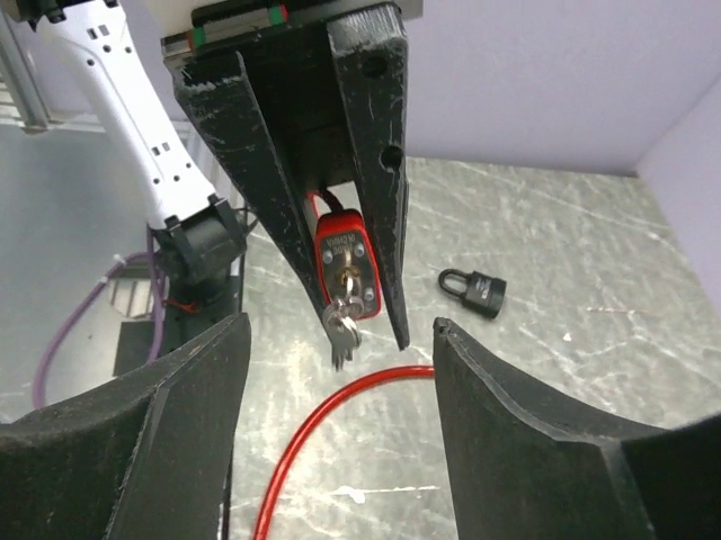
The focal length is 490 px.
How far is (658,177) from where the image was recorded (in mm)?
867

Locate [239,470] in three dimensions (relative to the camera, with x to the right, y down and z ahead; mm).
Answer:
(-123, 205, 496)

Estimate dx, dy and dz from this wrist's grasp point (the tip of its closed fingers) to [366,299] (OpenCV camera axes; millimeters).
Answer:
(9, -8, 15)

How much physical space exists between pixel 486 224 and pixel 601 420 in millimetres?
704

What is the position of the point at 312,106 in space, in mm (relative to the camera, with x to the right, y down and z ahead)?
(-17, -56, 168)

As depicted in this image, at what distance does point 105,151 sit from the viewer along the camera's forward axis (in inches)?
26.95

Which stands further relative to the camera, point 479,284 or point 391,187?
point 479,284

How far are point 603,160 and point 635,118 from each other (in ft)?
0.310

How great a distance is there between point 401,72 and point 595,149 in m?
0.846

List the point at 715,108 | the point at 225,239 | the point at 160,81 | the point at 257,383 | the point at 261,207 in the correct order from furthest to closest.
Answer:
the point at 715,108
the point at 160,81
the point at 257,383
the point at 225,239
the point at 261,207

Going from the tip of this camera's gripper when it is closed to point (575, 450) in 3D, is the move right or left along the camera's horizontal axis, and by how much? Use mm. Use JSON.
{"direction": "right", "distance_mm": 29}

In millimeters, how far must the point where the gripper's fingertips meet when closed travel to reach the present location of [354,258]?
25

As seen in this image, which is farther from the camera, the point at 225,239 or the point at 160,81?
the point at 160,81

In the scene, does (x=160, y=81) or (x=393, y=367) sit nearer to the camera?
(x=393, y=367)

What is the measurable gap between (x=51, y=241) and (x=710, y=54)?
0.957 metres

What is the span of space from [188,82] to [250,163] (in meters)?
0.031

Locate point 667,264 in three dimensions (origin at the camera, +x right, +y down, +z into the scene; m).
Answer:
(0.492, -0.008, 0.782)

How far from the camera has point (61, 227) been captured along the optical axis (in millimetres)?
606

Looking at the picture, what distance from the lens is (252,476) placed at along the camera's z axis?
49.6 cm

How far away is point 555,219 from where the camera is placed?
79.0 centimetres

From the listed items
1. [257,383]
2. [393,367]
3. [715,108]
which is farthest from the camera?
[715,108]

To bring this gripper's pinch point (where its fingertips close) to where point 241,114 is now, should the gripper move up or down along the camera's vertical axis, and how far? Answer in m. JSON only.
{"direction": "up", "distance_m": 0.064}

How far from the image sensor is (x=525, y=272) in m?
0.716

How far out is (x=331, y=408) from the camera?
546mm

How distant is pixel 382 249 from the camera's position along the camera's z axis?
0.178m

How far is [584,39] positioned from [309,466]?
671 millimetres

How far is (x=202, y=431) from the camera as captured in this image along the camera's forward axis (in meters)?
0.103
